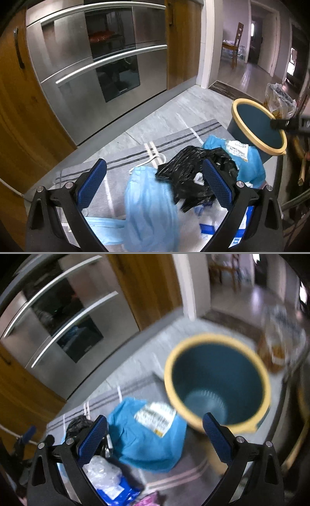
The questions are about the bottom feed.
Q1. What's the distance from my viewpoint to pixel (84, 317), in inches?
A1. It's roughly 15.5 inches from the lens.

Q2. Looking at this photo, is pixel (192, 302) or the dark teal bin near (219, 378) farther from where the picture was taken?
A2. Pixel (192, 302) is more distant.

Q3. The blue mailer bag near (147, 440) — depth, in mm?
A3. 207 millimetres.

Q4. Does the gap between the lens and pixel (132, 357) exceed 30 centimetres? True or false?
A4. true

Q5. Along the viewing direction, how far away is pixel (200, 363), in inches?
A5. About 13.7 inches.

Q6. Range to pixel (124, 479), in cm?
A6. About 16.4 centimetres from the camera.

